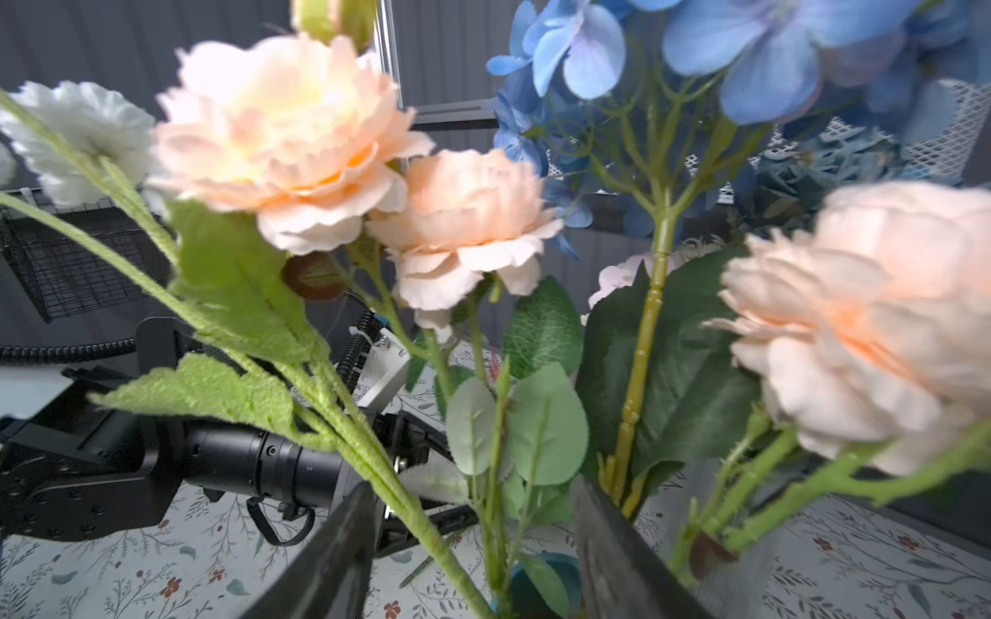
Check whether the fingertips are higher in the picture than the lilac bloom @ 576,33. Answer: no
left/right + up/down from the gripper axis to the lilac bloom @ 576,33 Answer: right by 3.1 centimetres / up by 11.2 centimetres
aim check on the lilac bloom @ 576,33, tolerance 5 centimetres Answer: no
